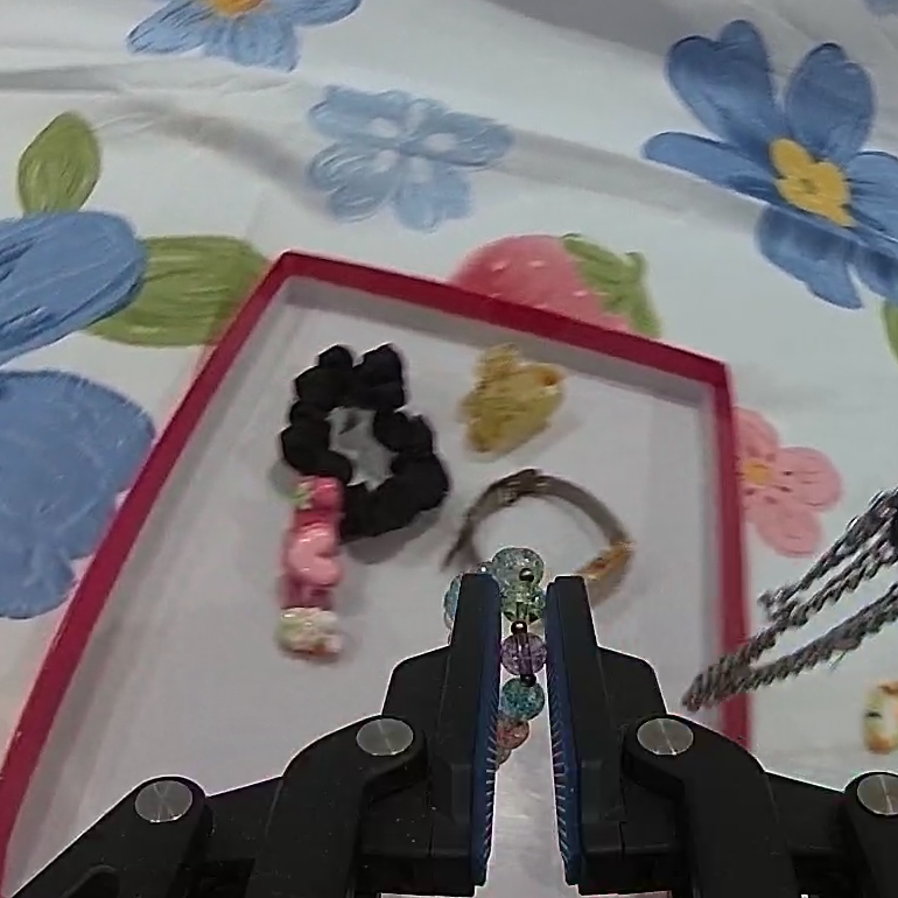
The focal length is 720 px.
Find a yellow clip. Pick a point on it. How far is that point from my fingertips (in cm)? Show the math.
Where the fingertips would meet: pixel (517, 603), depth: about 13.1 cm
Yellow clip: pixel (512, 395), depth: about 28.6 cm
Ahead = object depth - fingertip depth = 28.6 - 13.1 = 15.5 cm
Right of the fingertips: about -0.2 cm
Down from the fingertips: about -4.3 cm
Distance = sqrt(ahead^2 + right^2 + down^2) = sqrt(15.5^2 + (-0.2)^2 + (-4.3)^2) = 16.1 cm
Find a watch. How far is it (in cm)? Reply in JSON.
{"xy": [553, 530], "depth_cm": 27.5}
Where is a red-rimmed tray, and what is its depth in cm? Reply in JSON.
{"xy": [119, 541], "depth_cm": 20.6}
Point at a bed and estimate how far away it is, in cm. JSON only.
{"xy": [436, 34], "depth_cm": 41.1}
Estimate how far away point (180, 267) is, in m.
0.300
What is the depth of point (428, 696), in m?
0.088
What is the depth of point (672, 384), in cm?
33.4
